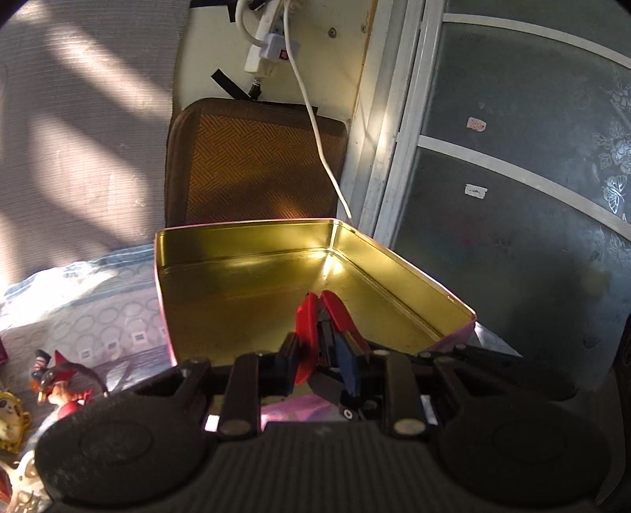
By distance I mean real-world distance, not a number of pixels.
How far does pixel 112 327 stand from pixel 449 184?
1.819ft

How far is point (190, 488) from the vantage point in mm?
40

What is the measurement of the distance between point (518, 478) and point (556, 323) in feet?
1.596

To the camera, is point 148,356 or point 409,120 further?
point 409,120

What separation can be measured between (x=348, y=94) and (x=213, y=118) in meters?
0.310

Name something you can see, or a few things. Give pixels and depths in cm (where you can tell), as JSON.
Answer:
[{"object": "glass door", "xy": [513, 158]}, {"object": "open gold-lined tin box", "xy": [245, 231], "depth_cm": 43.1}, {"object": "brown woven mat", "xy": [256, 158], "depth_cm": 44.6}, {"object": "white cable", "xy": [320, 150]}, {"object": "power strip", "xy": [268, 47], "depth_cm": 31.5}]

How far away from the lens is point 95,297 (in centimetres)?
30.0

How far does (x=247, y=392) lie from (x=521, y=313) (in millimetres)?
502

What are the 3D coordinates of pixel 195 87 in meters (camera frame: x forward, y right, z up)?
(0.340, -0.185, 0.270)

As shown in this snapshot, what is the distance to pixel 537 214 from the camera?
0.368 metres

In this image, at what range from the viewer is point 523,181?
373 mm

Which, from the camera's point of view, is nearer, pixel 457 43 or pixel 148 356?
pixel 148 356

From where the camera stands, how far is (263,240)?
0.457 m

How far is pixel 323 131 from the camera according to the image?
508 millimetres

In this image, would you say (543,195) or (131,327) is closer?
(131,327)

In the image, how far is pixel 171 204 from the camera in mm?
394

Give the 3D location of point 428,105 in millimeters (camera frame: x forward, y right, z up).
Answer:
(462, 198, 311)

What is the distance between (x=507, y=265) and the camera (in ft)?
1.405
